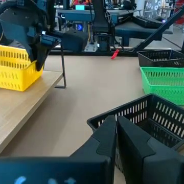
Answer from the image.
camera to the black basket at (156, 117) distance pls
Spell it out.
Thirty-five centimetres.

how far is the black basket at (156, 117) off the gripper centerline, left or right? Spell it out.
Right: ten centimetres.

